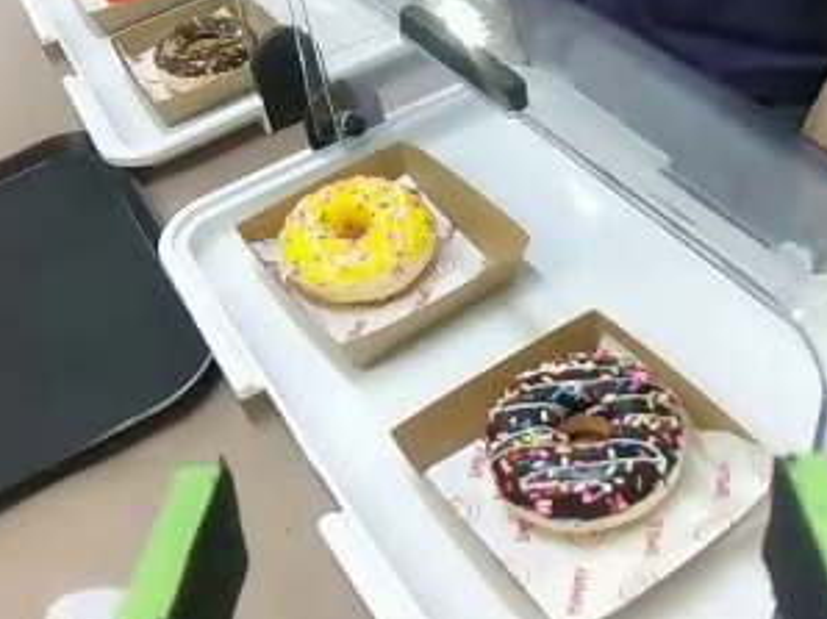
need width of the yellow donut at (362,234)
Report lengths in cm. 9.6 centimetres
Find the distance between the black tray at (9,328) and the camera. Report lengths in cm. 61.7 centimetres
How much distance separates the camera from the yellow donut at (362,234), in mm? 603 millimetres
